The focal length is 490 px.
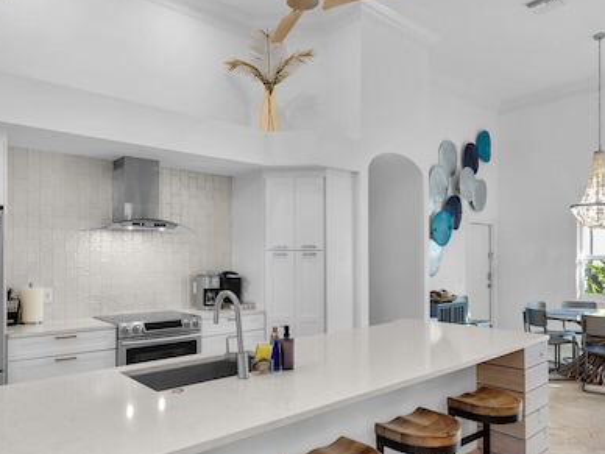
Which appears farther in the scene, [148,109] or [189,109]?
[189,109]

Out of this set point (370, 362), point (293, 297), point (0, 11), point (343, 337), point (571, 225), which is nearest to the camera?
point (370, 362)

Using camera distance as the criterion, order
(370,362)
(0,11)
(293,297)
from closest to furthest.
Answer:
(370,362), (0,11), (293,297)

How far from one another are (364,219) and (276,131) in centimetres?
120

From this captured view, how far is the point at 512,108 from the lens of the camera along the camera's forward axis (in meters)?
7.80

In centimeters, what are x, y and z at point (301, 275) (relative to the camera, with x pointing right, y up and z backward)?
(-1, -46, -461)

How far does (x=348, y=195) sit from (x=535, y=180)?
4.14 metres

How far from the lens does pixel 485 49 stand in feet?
19.2

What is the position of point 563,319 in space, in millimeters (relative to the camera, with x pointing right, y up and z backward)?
(2744, -976, -5187)

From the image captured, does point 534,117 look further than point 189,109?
Yes

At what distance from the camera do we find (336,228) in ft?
15.2

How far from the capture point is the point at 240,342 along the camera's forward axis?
1.96 metres

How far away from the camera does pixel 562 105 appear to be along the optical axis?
7.29 meters

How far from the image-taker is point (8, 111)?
121 inches

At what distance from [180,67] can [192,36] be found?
0.34 m

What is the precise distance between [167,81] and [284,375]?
3.36 meters

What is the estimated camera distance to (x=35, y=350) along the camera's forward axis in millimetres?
3196

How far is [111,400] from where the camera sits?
1635 mm

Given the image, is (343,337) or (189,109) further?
(189,109)

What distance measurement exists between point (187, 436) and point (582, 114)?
7.48 m

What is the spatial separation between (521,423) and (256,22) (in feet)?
14.0

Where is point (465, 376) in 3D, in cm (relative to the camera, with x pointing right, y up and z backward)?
(98, -91, -295)

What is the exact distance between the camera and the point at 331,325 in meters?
4.59
